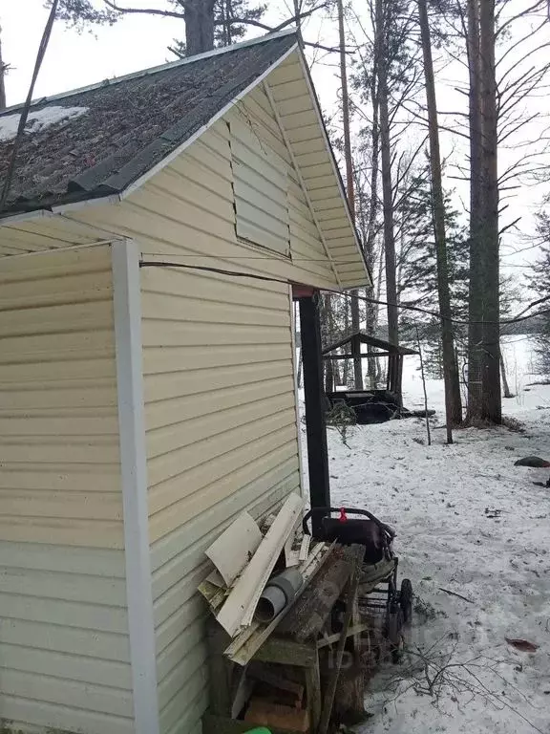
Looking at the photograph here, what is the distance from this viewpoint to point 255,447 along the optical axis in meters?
4.28

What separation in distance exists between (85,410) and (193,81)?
2234mm

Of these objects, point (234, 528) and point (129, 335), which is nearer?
point (129, 335)

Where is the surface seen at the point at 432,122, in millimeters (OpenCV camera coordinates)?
(4009, -6226, 13312)

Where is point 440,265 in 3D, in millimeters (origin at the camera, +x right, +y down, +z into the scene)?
(3905, -2397, 12297)

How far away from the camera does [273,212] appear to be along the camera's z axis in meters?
4.73

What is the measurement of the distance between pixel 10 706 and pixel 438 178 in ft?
43.9

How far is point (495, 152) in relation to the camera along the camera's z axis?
13203 millimetres

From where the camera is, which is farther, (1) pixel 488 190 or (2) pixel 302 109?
(1) pixel 488 190

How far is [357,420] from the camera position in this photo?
13766mm

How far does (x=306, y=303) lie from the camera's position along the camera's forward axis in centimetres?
626

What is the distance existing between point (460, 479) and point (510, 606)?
4.48m

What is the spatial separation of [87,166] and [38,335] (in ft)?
3.30

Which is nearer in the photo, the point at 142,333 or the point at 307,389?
the point at 142,333

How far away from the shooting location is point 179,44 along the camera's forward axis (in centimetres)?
1359

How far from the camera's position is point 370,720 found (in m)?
3.43

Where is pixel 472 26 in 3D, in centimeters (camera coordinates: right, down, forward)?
(505, -872, 1337)

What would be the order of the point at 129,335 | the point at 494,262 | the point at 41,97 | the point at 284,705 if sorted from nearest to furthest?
the point at 129,335 → the point at 284,705 → the point at 41,97 → the point at 494,262

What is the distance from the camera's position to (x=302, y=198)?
5.51m

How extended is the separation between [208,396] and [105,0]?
12.4 feet

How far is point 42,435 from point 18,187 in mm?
1316

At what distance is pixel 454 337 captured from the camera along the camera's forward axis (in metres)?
13.2

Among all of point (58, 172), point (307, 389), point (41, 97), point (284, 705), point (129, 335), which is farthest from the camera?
point (307, 389)
